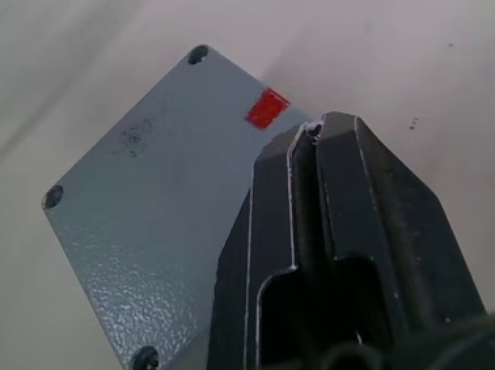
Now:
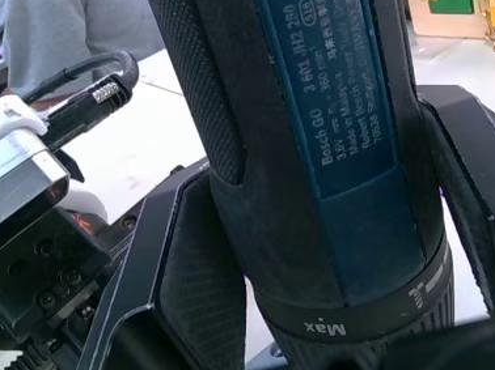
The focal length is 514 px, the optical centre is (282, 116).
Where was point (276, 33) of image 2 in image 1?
moved
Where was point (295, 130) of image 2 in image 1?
moved
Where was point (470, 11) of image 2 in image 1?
out of view
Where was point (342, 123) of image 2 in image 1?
moved
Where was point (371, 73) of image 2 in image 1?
moved
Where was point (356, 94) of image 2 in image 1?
moved
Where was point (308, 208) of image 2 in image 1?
moved
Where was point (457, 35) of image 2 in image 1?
out of view
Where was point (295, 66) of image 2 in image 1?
moved
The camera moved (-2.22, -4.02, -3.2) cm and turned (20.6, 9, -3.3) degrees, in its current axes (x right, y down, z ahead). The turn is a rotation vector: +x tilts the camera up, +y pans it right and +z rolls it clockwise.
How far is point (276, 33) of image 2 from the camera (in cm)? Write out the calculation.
Same point in image 1: it moved, so can't triangulate
Depth ≈ 6.1 cm
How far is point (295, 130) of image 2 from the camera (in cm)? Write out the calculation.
Same point in image 1: it moved, so can't triangulate
Depth ≈ 6.5 cm
